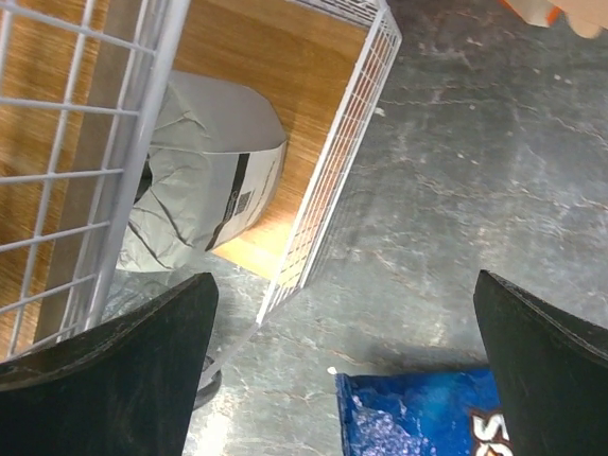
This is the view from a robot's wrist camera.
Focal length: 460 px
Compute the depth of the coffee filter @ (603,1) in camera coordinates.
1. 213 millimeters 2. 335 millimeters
1
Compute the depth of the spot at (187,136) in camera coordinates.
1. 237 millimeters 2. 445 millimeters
1
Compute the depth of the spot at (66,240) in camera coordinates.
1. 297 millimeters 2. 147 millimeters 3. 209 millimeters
3
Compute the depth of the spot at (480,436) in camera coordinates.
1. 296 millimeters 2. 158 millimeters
1
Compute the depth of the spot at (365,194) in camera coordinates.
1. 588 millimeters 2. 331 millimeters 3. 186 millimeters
2
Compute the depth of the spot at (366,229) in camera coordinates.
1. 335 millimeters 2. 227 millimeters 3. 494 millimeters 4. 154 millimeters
1
